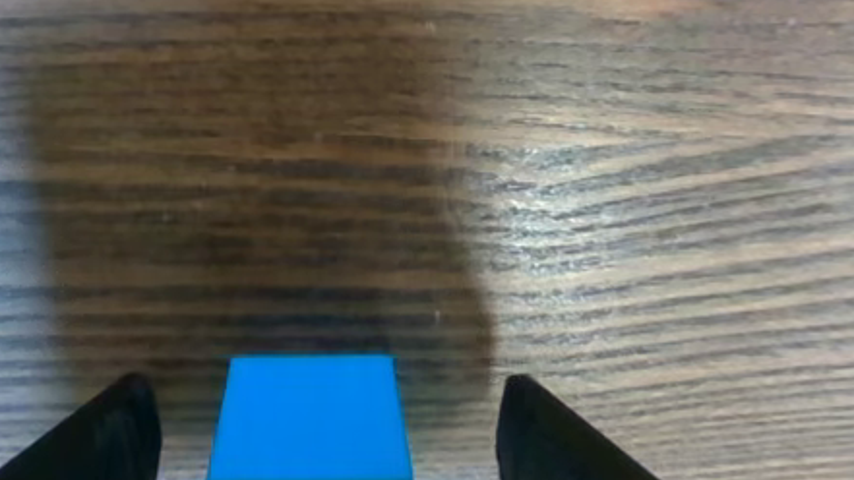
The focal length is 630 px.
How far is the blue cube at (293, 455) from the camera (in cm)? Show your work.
Physical span ≈ 2.5 cm
Opposite edges: (212, 455), (409, 455)
Span in pixels = 409 - 212 = 197 px
Distance = focal length · physical span / span in pixels = 630 · 2.5 / 197 = 8.0 cm
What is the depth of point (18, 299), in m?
0.094
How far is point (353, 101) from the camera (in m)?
0.086
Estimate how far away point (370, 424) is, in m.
0.084
